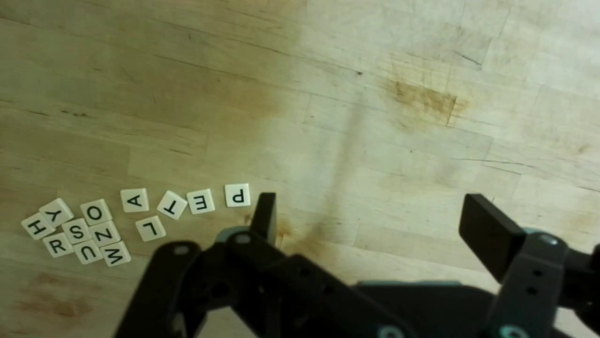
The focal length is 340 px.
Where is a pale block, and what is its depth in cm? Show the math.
Pixel: (94, 209)
Edges: (84, 216), (108, 207)
Span in pixels = √((108 − 84)² + (216 − 207)²) = 26 px
Actual span ≈ 2.0 cm
Distance = focal length × actual span / span in pixels = 340 × 2.0 / 26 = 26.2 cm
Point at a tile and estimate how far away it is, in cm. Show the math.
Pixel: (200, 201)
Edges: (189, 204), (212, 198)
Span in pixels = √((212 − 189)² + (204 − 198)²) = 24 px
Actual span ≈ 1.9 cm
Distance = focal length × actual span / span in pixels = 340 × 1.9 / 24 = 26.9 cm
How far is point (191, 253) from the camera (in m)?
0.106
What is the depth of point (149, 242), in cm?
28.2
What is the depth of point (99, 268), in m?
0.286
